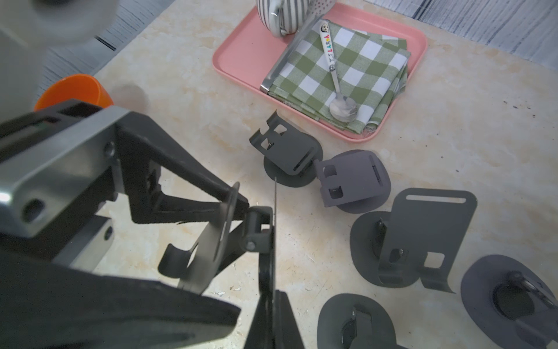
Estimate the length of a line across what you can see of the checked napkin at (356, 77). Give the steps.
True size ~ 17.1 cm
Endpoints: (292, 54), (399, 94)
Size in the image = sqrt((399 - 292)**2 + (94 - 54)**2) = 114 px
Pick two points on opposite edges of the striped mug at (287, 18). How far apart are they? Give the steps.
True size ~ 6.7 cm
Endpoints: (260, 18), (304, 18)
Size in the image = 304 - 260 = 44 px
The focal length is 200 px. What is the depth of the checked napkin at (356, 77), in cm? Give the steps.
Distance from the camera = focal length * true size / size in the image = 200 * 17.1 / 114 = 30.0 cm
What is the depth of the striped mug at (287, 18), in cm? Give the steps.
Distance from the camera = focal length * true size / size in the image = 200 * 6.7 / 44 = 30.5 cm
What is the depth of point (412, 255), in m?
0.170
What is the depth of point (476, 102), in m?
0.276
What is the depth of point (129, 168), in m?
0.104
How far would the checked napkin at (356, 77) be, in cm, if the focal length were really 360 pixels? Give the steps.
Distance from the camera = focal length * true size / size in the image = 360 * 17.1 / 114 = 54.0 cm
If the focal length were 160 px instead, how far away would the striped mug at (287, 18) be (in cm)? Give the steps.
Distance from the camera = focal length * true size / size in the image = 160 * 6.7 / 44 = 24.4 cm
